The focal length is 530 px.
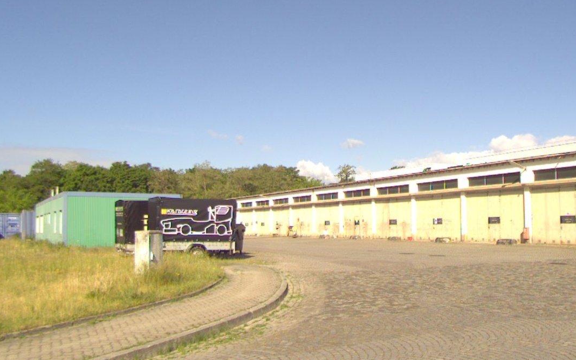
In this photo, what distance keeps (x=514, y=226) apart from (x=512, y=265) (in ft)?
71.3

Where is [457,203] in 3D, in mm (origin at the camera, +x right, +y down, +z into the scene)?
(13385, 1782, 41349)

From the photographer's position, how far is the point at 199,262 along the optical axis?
45.6 feet

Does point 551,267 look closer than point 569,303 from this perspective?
No

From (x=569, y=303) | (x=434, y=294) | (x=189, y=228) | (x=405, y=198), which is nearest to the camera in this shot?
(x=569, y=303)

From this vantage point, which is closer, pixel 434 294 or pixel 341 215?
pixel 434 294

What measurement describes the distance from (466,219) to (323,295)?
31874 mm

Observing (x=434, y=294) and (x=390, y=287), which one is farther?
(x=390, y=287)

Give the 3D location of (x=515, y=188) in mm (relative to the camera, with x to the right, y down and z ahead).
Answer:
(15933, 595, 36464)

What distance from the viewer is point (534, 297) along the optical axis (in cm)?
997

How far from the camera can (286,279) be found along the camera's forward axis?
14209mm

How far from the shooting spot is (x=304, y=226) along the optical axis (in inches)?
2515

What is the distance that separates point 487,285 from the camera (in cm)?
1179

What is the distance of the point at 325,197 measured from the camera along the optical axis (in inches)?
2329

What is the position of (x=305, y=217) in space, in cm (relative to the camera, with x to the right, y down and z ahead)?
(213, 437, 6377)

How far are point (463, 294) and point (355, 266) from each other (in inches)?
268

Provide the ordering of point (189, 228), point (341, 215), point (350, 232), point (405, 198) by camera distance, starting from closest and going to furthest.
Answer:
point (189, 228) → point (405, 198) → point (350, 232) → point (341, 215)

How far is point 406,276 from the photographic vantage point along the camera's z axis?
13.9m

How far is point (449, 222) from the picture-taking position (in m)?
42.1

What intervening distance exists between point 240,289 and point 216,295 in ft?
2.55

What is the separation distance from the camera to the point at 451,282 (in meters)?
12.6

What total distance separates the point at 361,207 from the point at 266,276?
40612mm

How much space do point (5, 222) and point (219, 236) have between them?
35832 mm
